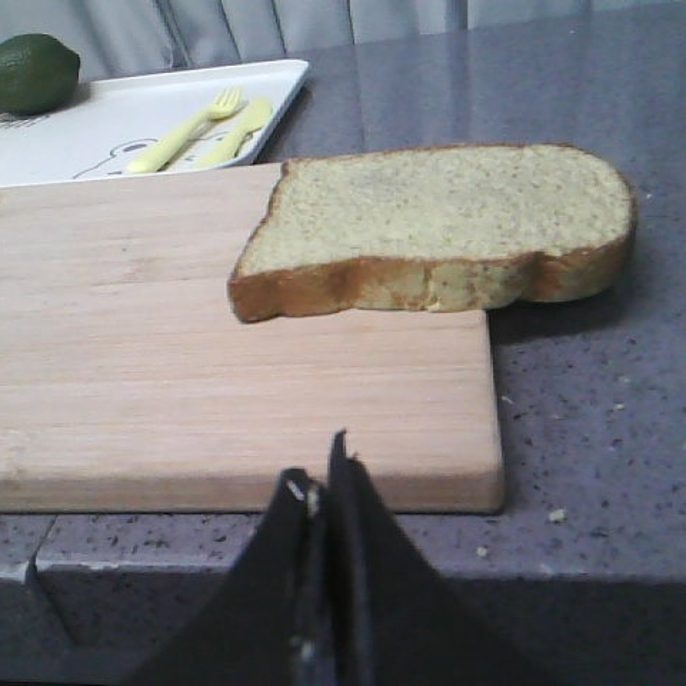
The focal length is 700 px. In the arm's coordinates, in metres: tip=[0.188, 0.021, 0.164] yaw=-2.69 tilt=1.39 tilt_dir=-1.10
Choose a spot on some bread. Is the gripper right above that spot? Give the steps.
Bread: at (460, 227)
Where the gripper would land: below the picture
Error right in the picture: about 0.047 m
Error up in the picture: about 0.153 m
Picture right, in the arm's axes = (cos(yaw), sin(yaw)) = (cos(-2.69), sin(-2.69)) = (-0.900, -0.436)
Picture up, in the arm's axes = (-sin(yaw), cos(yaw)) = (0.436, -0.900)
Move = error right * picture right + error up * picture up = 0.047 * (-0.900, -0.436) + 0.153 * (0.436, -0.900) = (0.024, -0.158) m
New position = tip + move = (0.188, 0.021) + (0.024, -0.158) = (0.212, -0.137) m
Length of the move = sqrt(0.024^2 + (-0.158)^2) = 0.160 m
Lined up (within 0.02 m)? 0.160 >= 0.02, so no
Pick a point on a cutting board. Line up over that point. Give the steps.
Cutting board: at (60, 363)
Where the gripper would land: below the picture
Error right in the picture: about -0.100 m
Error up in the picture: about 0.124 m
Picture right, in the arm's axes = (cos(yaw), sin(yaw)) = (cos(-2.69), sin(-2.69)) = (-0.900, -0.436)
Picture up, in the arm's axes = (-sin(yaw), cos(yaw)) = (0.436, -0.900)
Move = error right * picture right + error up * picture up = -0.100 * (-0.900, -0.436) + 0.124 * (0.436, -0.900) = (0.144, -0.068) m
New position = tip + move = (0.188, 0.021) + (0.144, -0.068) = (0.332, -0.047) m
Length of the move = sqrt(0.144^2 + (-0.068)^2) = 0.159 m
Lined up to begin with (within 0.02 m)? 0.159 >= 0.02, so no
